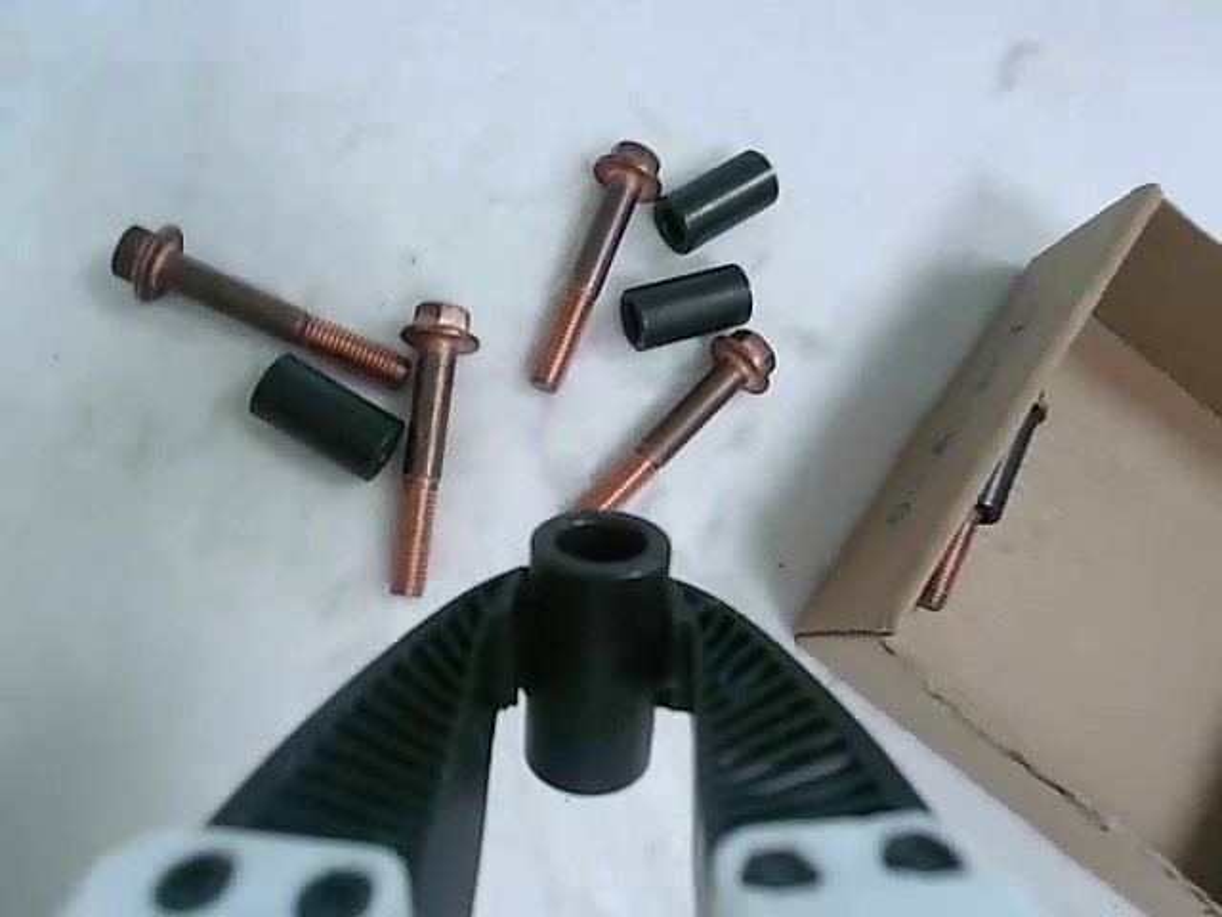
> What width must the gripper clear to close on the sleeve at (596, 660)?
~2.2 cm.
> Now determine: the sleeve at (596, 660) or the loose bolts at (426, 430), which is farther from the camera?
The loose bolts.
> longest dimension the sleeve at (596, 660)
~4.2 cm.
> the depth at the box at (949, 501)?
~20.5 cm.
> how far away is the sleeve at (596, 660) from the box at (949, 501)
~11.9 cm.
